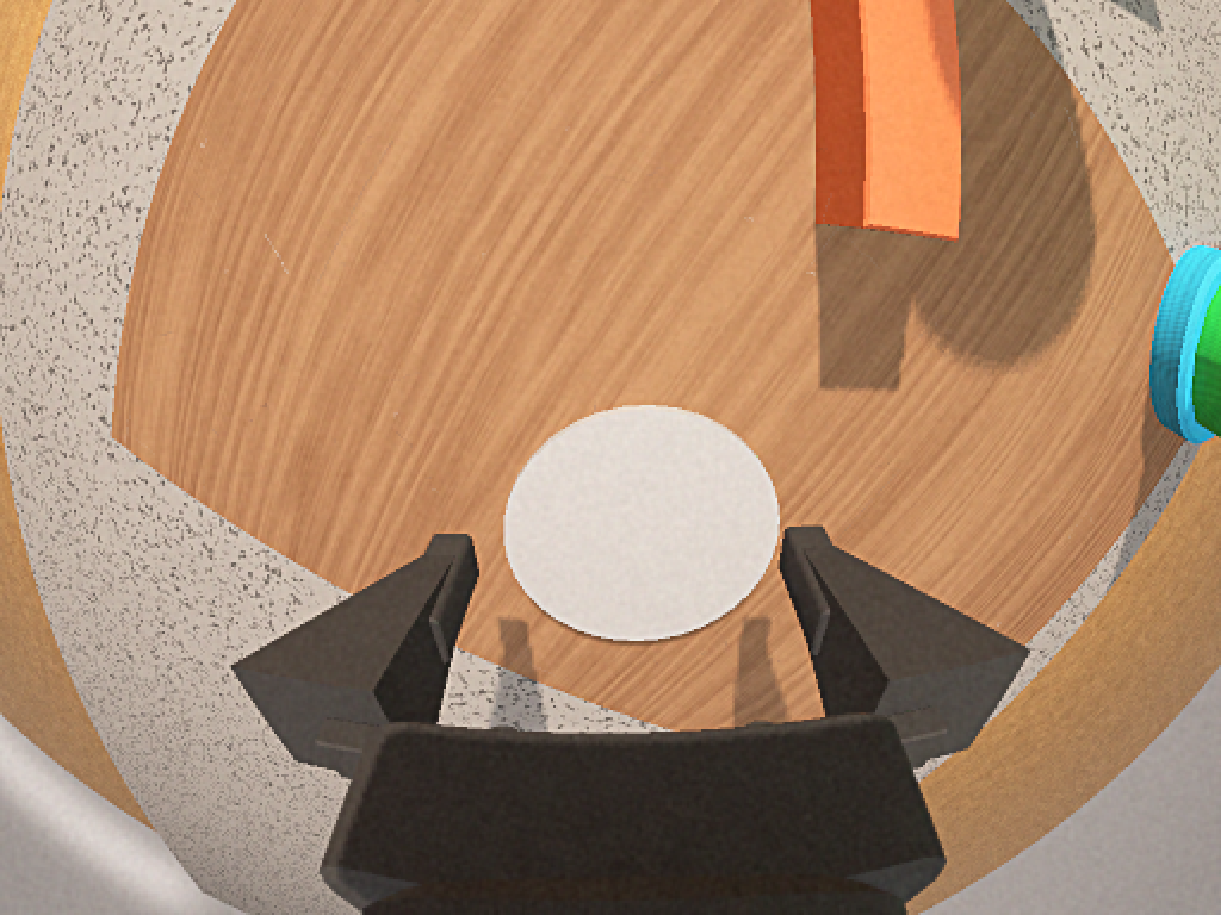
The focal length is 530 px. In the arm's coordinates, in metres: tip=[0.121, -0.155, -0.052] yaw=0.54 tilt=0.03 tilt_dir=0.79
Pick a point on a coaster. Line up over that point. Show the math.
Coaster: pixel (640, 523)
Going straight down, the gripper lands at: (623, 487)
Error right in the image ~ 0.005 m
Error up in the image ~ -0.013 m
Image right, in the arm's axes = (cos(yaw), sin(yaw)) = (cos(0.54), sin(0.54)) = (0.858, 0.514)
Image up, in the arm's axes = (-sin(yaw), cos(yaw)) = (-0.514, 0.858)
Move = error right * image right + error up * image up = 0.005 * (0.858, 0.514) + (-0.013) * (-0.514, 0.858) = (0.011, -0.009) m
Goal = tip + move = (0.121, -0.155) + (0.011, -0.009) = (0.132, -0.164) m
Length of the move = sqrt(0.011**2 + (-0.009)**2) = 0.014 m
Lined up before moving (within 0.02 m)? 0.014 < 0.02, so yes
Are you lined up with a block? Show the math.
Block: pixel (888, 115)
Going straight down, the gripper lands at: (623, 487)
Error right in the image ~ 0.059 m
Error up in the image ~ 0.100 m
Image right, in the arm's axes = (cos(yaw), sin(yaw)) = (cos(0.54), sin(0.54)) = (0.858, 0.514)
Image up, in the arm's axes = (-sin(yaw), cos(yaw)) = (-0.514, 0.858)
Move = error right * image right + error up * image up = 0.059 * (0.858, 0.514) + 0.100 * (-0.514, 0.858) = (-0.001, 0.116) m
Goal = tip + move = (0.121, -0.155) + (-0.001, 0.116) = (0.120, -0.039) m
Length of the move = sqrt((-0.001)**2 + 0.116**2) = 0.116 m
Lined up (within 0.02 m)? 0.116 >= 0.02, so no
